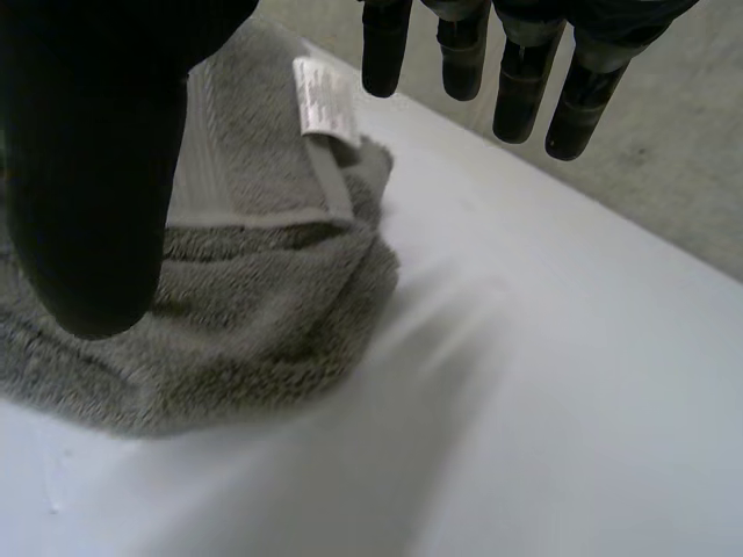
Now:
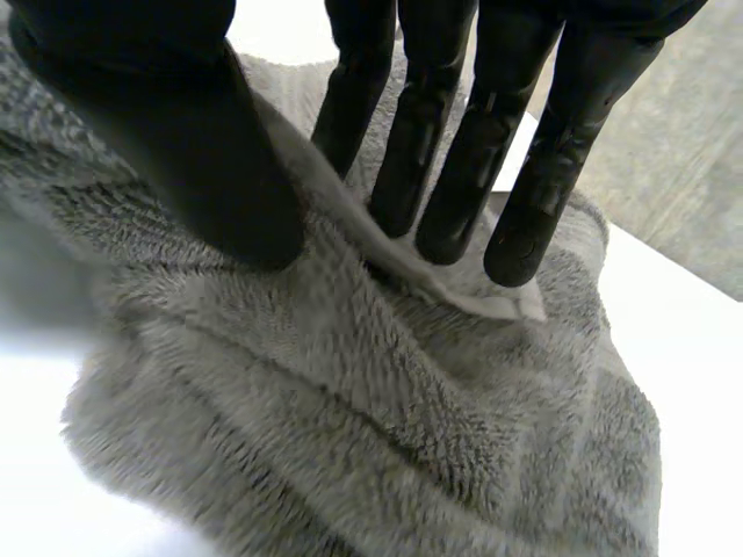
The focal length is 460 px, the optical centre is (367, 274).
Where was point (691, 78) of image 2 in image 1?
out of view
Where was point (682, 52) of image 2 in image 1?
out of view
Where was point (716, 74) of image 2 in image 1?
out of view
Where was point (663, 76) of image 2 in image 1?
out of view
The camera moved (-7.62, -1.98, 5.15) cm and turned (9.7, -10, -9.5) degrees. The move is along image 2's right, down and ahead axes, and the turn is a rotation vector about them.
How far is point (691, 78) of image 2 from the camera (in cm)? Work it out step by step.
Match in image 1: out of view, so can't triangulate
Depth by eye ≈ 54.4 cm
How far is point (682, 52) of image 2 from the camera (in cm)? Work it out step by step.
Match in image 1: out of view, so can't triangulate
Depth by eye ≈ 54.8 cm
